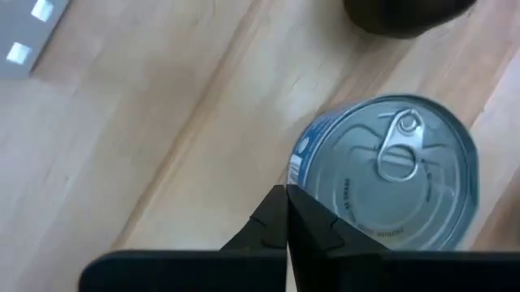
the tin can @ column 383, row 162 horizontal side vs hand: right
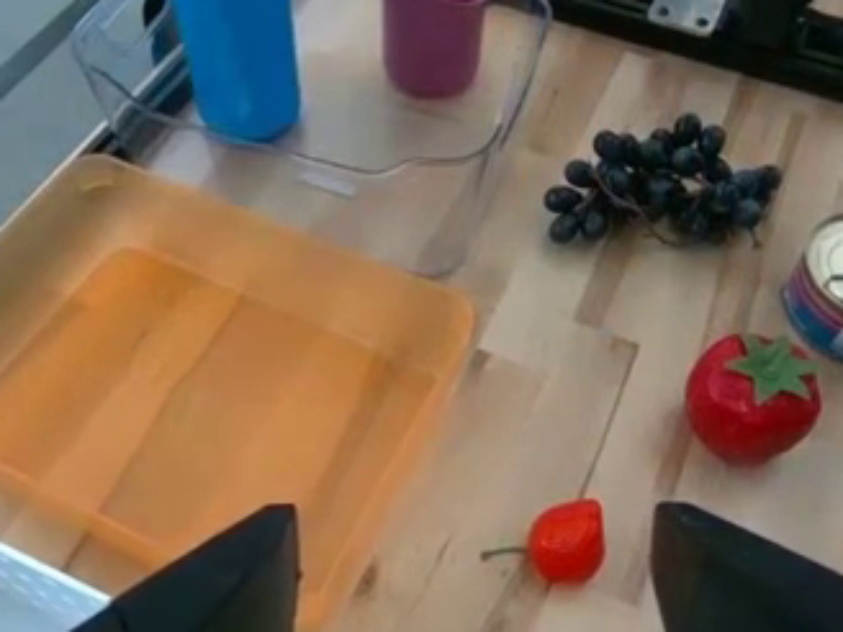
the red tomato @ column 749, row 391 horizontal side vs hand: right
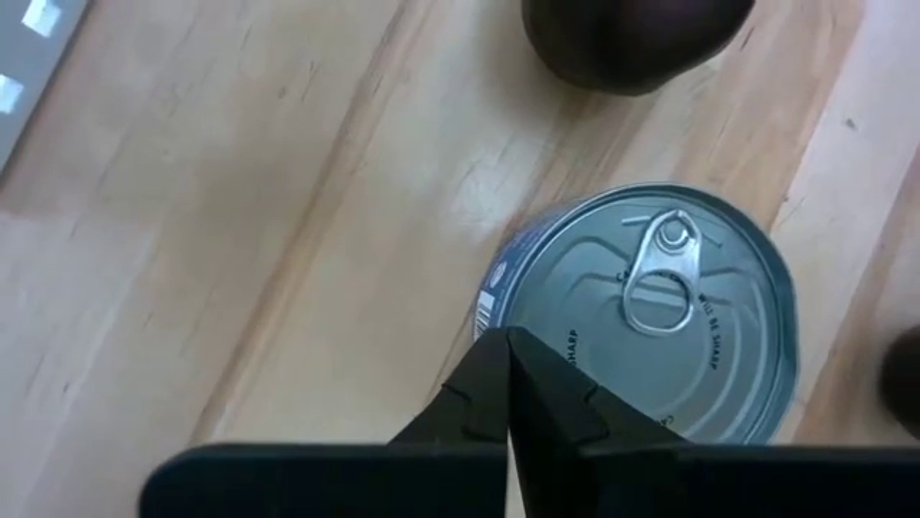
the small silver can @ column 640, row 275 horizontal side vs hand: right
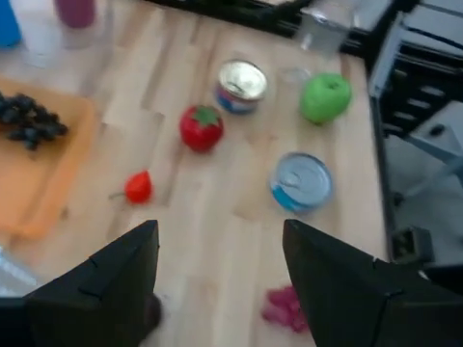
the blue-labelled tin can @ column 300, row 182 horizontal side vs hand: right
